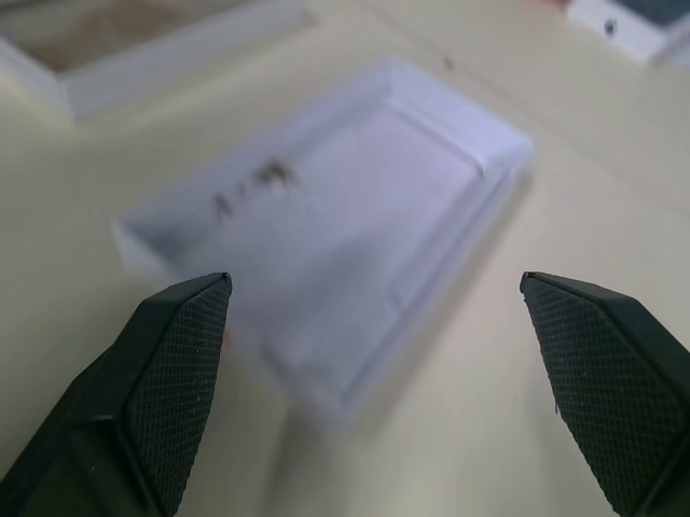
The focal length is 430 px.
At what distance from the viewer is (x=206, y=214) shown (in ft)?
0.607

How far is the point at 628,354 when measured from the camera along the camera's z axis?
0.217 feet

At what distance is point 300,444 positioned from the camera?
0.137 m

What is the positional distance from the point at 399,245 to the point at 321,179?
0.172 feet

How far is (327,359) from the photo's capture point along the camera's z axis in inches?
6.20

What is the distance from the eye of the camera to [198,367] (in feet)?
0.263

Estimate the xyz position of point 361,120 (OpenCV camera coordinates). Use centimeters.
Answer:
(1.3, -8.2, 25.2)

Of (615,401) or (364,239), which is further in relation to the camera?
(364,239)

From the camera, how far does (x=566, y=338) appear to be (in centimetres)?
8.4

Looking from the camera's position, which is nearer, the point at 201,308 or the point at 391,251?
the point at 201,308

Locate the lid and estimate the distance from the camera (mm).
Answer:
(356, 215), 207 mm

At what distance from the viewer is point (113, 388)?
0.191 ft

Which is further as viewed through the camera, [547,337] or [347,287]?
[347,287]

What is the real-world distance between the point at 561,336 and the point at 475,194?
16.1 centimetres

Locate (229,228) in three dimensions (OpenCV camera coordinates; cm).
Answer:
(-4.8, -1.3, 18.4)

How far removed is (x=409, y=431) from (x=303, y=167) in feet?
0.443

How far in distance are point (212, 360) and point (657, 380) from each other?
0.254ft

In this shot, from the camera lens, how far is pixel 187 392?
2.92 inches
